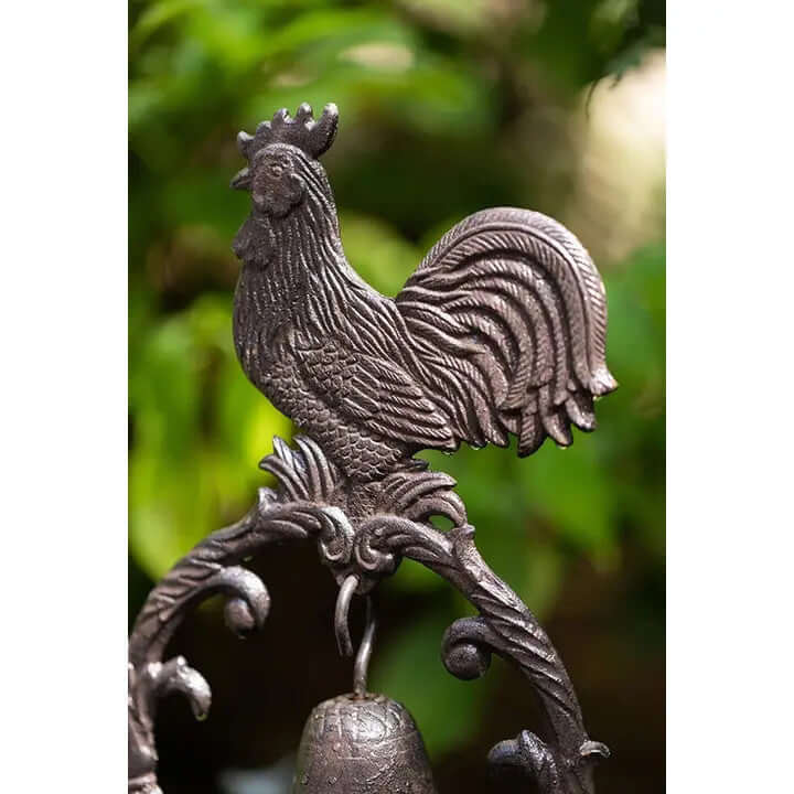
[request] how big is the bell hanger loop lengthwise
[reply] about 4.4 centimeters
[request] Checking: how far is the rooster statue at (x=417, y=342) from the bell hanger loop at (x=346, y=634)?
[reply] about 11.0 centimeters
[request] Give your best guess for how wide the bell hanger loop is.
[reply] about 1.5 centimeters
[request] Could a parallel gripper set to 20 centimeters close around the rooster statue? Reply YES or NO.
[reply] YES
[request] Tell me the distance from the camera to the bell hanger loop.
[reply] about 65.2 centimeters
